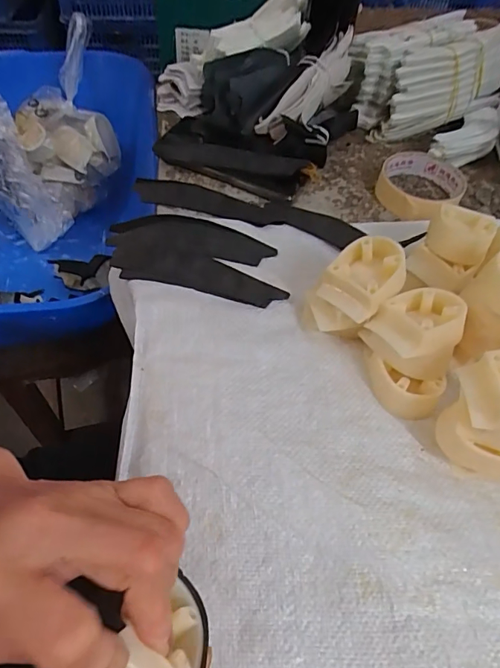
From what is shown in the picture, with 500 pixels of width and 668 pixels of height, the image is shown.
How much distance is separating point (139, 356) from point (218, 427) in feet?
0.28

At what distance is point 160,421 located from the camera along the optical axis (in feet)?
1.00

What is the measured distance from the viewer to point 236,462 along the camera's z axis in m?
0.29

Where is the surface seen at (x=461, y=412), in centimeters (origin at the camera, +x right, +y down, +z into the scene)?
(13.6, 5.2, 28.7)

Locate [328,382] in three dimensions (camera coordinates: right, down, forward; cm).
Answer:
(6.0, 3.8, 33.9)

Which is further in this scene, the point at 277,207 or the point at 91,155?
the point at 91,155

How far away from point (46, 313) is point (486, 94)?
0.59 m

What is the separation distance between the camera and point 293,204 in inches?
18.42

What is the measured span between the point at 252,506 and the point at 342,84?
1.611 feet

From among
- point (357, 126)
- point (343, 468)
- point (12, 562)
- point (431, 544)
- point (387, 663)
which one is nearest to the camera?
point (12, 562)

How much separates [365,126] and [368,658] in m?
0.55

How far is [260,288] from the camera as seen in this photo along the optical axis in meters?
0.39

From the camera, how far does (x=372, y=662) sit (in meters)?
0.23

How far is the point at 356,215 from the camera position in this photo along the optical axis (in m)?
0.47

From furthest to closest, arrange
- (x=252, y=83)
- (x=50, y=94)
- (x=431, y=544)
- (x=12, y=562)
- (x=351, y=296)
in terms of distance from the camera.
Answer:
1. (x=50, y=94)
2. (x=252, y=83)
3. (x=351, y=296)
4. (x=431, y=544)
5. (x=12, y=562)

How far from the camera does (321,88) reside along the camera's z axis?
0.52 metres

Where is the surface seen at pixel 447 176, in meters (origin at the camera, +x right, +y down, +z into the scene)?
(0.213, -0.168, 0.510)

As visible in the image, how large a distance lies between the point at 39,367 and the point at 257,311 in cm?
42.0

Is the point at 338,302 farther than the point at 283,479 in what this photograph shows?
Yes

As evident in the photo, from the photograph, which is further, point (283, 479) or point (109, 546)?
point (283, 479)

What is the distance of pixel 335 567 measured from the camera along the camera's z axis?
25.6cm

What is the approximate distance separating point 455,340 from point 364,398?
0.07 m

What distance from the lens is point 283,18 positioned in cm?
52.2
